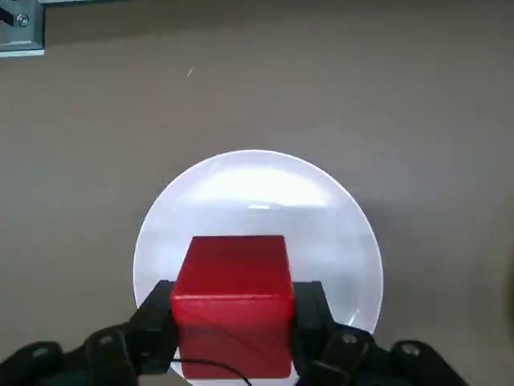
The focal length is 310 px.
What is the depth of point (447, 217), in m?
0.222
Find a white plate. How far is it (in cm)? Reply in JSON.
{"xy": [257, 189], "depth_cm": 23.7}
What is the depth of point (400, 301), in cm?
22.5
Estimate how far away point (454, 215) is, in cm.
22.2
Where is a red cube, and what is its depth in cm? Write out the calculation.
Pixel: (233, 305)
Endpoints: (171, 308), (294, 308)
Apparent size = 294 - 171 = 123 px
Actual size: about 4.6 cm
Depth = focal length * actual size / apparent size = 310 * 4.6 / 123 = 11.6 cm
